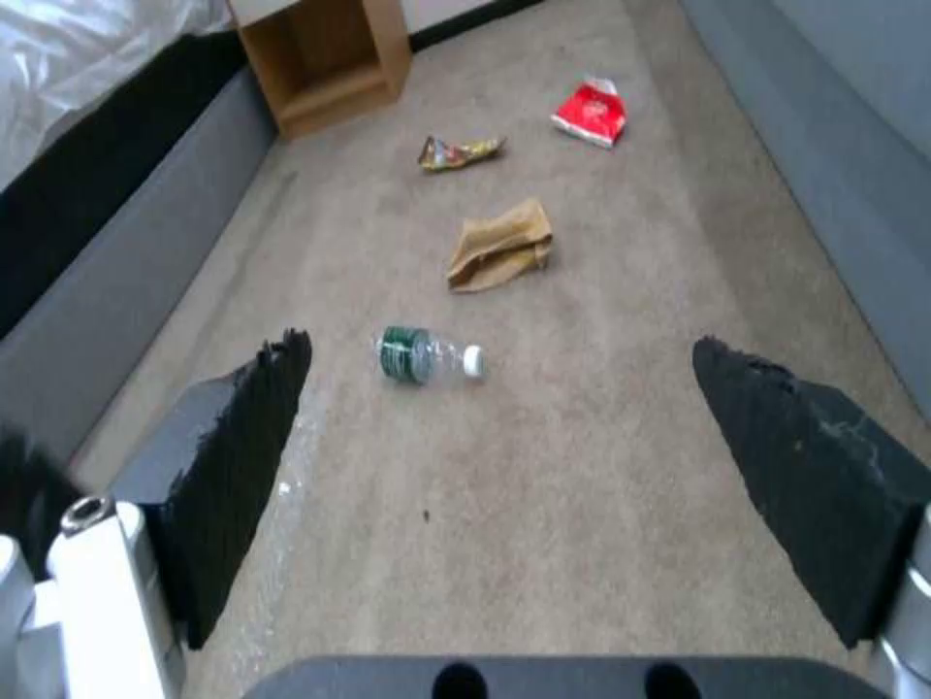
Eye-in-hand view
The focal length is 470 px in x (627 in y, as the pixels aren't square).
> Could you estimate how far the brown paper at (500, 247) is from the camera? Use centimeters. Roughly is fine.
75 centimeters
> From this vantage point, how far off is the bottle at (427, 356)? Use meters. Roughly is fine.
0.66 meters
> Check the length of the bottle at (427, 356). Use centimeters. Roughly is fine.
16 centimeters
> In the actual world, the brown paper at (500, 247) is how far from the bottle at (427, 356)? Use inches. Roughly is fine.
8 inches
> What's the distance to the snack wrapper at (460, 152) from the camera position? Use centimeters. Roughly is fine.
108 centimeters
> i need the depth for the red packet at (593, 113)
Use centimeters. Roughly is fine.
95 centimeters
